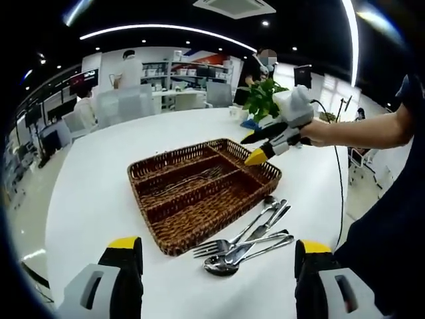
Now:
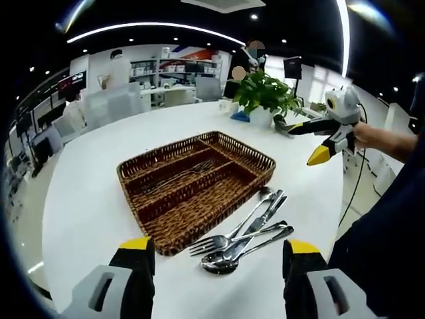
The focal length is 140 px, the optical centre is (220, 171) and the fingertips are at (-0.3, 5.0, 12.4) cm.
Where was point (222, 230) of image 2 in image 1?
[225, 235]
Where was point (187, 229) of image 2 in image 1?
[193, 232]
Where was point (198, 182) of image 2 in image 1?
[205, 187]
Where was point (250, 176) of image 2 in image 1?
[255, 185]
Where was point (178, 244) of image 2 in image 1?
[183, 245]
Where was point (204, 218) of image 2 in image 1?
[209, 222]
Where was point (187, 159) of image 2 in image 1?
[196, 164]
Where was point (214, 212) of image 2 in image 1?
[220, 218]
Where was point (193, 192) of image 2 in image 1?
[200, 197]
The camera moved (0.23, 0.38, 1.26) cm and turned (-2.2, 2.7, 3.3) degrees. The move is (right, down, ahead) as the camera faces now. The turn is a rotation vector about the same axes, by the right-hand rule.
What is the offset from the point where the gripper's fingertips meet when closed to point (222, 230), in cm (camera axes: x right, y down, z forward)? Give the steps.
Match in image 1: (225, 235)
Lens distortion: small
Corrected for the turn = (225, 235) rotated by (2.2, -2.7, -3.3) degrees = (222, 228)
Disparity in y = 228 - 230 = -2 px, too small to triangulate
Depth ~ 24.5 cm
Right of the camera ~ 0.3 cm
Down from the camera ~ 10.9 cm
From the fingertips = (right, down, depth) - fingertips = (0.3, 10.9, 24.5) - (-0.3, 5.0, 12.4) = (0.6, 5.9, 12.1) cm
Between the fingers? no
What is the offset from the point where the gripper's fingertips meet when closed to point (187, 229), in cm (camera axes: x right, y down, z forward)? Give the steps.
Match in image 1: (193, 232)
Lens distortion: small
Corrected for the turn = (193, 232) rotated by (2.2, -2.7, -3.3) degrees = (190, 228)
Disparity in x = 190 - 187 = 3 px, too small to triangulate
Depth ~ 18.7 cm
Right of the camera ~ -4.7 cm
Down from the camera ~ 8.3 cm
From the fingertips = (right, down, depth) - fingertips = (-4.7, 8.3, 18.7) - (-0.3, 5.0, 12.4) = (-4.4, 3.3, 6.3) cm
Between the fingers? no
